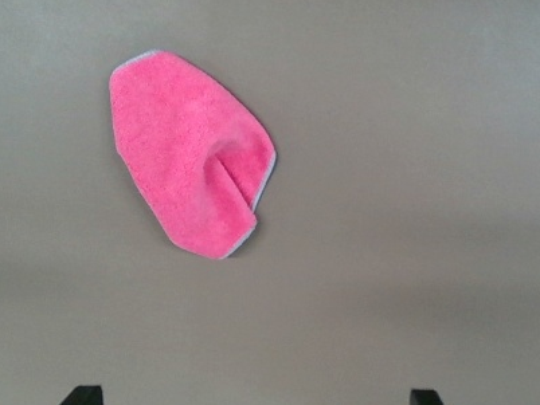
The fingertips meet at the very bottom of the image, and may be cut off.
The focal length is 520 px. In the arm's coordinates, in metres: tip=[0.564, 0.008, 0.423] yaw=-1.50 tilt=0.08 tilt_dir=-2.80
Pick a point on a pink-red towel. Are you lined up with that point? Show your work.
Pink-red towel: at (199, 156)
Spot straight below the gripper: (274, 193)
Offset right in the image ≈ -0.076 m
Offset up in the image ≈ 0.045 m
Image right, in the arm's axes = (cos(yaw), sin(yaw)) = (cos(-1.50), sin(-1.50)) = (0.071, -0.997)
Image up, in the arm's axes = (-sin(yaw), cos(yaw)) = (0.997, 0.071)
Move = offset right × image right + offset up × image up = -0.076 × (0.071, -0.997) + 0.045 × (0.997, 0.071) = (0.039, 0.079) m
Goal = tip + move = (0.564, 0.008) + (0.039, 0.079) = (0.603, 0.087) m
Length of the move = √(0.039² + 0.079²) = 0.088 m
Lined up (within 0.02 m)? 0.088 ≥ 0.02, so no
